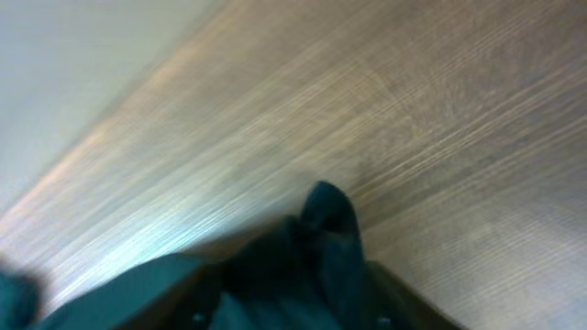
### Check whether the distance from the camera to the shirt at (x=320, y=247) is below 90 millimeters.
no

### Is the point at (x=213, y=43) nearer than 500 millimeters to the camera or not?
yes

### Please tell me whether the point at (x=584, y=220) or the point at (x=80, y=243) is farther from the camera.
the point at (x=80, y=243)

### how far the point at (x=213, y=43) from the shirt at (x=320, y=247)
213 millimeters

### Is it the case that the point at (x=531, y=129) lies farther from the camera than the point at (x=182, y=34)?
no

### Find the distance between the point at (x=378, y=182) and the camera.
209 millimeters

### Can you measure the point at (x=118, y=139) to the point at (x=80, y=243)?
117 millimeters

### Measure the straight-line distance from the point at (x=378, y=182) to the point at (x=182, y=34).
234 millimeters

